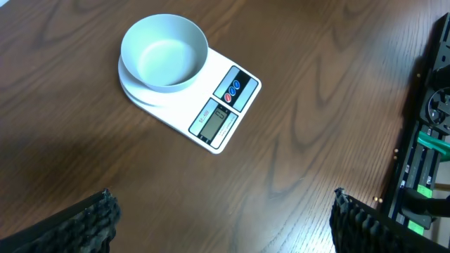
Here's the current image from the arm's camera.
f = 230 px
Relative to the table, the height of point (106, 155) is 0.00 m.
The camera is 0.36 m above the table.
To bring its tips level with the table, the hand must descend 0.26 m.
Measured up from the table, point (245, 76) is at 0.02 m.
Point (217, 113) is 0.02 m above the table.
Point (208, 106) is 0.02 m above the table.
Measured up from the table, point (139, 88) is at 0.04 m.
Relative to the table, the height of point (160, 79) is 0.04 m.
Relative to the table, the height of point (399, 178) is 0.02 m.
